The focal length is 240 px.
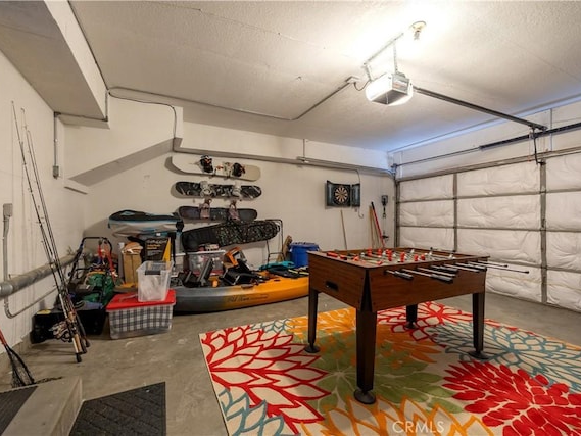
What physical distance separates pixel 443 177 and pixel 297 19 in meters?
4.31

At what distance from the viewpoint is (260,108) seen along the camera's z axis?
3525mm

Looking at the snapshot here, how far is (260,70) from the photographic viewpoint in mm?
2636

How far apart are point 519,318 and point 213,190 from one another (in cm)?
471

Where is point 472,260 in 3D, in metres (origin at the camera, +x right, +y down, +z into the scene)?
(1.58, 0.37, 2.18)

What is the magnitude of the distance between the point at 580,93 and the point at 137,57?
209 inches

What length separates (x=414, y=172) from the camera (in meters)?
5.64

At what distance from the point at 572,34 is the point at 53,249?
5.25 m

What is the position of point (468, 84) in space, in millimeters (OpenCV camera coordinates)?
(2121, -1603, 2994)

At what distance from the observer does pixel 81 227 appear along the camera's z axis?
11.1ft

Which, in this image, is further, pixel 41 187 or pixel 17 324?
pixel 41 187

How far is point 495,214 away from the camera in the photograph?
13.8ft

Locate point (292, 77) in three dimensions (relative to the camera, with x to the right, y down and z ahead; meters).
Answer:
(0.02, -1.60, 2.76)

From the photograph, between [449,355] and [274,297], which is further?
[274,297]

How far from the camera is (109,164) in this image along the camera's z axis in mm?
3173

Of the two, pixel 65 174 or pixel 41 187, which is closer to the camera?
pixel 41 187

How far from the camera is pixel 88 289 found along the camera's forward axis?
8.73 ft

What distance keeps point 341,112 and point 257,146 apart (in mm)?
1622

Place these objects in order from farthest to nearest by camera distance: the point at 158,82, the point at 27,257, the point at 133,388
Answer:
the point at 158,82
the point at 27,257
the point at 133,388

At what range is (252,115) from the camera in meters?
3.76

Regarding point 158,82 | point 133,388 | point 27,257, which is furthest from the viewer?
point 158,82

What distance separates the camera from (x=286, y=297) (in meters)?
3.49

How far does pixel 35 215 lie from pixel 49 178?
0.52 metres
